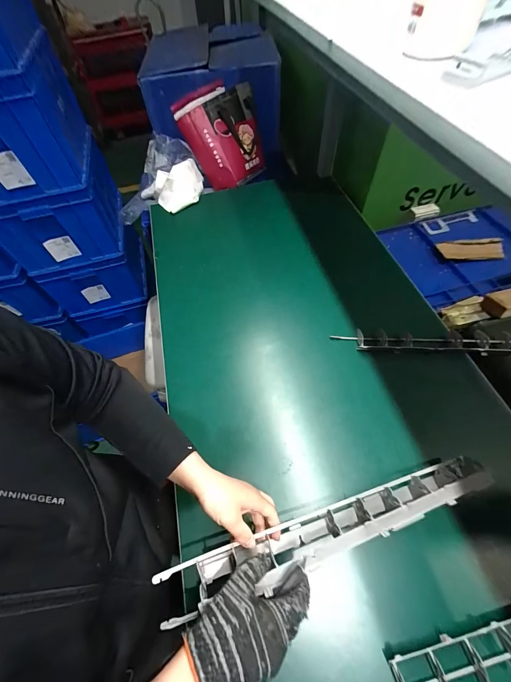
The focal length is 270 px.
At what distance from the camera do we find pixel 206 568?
33.8 cm

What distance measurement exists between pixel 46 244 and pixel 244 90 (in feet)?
2.990

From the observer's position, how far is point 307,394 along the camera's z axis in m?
0.529

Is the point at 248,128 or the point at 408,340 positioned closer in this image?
the point at 408,340

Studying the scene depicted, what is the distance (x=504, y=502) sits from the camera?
0.430m

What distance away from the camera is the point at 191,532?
15.99 inches

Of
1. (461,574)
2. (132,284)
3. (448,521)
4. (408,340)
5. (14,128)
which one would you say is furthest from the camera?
(132,284)

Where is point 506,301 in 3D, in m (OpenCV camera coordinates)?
(0.506, -0.076, 0.573)

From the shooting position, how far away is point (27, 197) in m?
0.922

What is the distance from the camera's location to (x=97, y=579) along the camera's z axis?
19.7 centimetres

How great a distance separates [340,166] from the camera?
983 mm

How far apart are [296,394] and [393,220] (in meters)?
0.767

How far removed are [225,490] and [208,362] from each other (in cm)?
28.9

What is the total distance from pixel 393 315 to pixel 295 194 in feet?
1.790

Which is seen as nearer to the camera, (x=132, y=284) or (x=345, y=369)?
(x=345, y=369)

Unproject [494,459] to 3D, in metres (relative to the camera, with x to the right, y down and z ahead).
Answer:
(0.408, 0.207, 0.468)

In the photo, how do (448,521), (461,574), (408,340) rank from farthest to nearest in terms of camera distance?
1. (408,340)
2. (448,521)
3. (461,574)

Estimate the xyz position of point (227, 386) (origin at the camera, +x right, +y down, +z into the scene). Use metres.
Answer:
(-0.061, 0.098, 0.552)

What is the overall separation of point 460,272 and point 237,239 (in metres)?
0.598

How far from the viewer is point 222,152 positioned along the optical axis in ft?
2.913

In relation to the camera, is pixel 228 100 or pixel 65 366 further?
pixel 228 100

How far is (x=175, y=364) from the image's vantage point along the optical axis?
1.865ft

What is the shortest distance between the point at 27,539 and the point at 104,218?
4.052 ft
